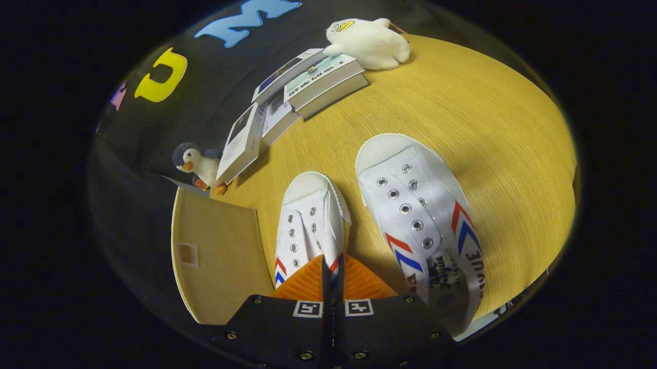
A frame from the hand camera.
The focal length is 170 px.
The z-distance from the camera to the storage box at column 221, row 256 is 200 millimetres.
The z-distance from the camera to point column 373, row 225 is 187 millimetres.
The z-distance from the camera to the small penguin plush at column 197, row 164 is 386 millimetres.
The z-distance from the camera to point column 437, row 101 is 173 millimetres.
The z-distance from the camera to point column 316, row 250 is 139 millimetres.
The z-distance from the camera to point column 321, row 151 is 272 millimetres.
